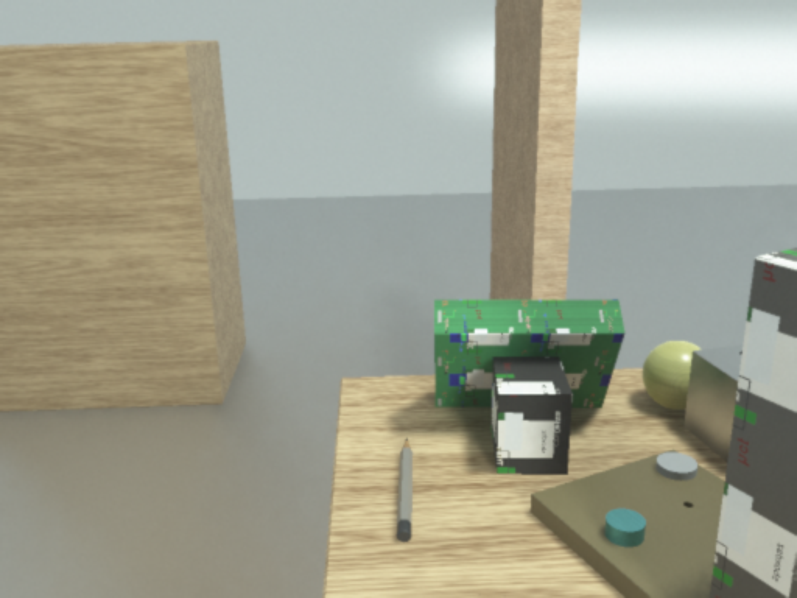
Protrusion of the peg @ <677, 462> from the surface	6mm
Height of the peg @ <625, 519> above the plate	11mm
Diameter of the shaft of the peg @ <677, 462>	26mm
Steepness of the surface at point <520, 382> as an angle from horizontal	0°
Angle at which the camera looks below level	19°
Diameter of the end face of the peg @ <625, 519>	23mm
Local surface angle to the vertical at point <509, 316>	58°
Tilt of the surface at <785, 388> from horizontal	90°
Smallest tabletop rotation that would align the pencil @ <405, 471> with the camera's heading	2°
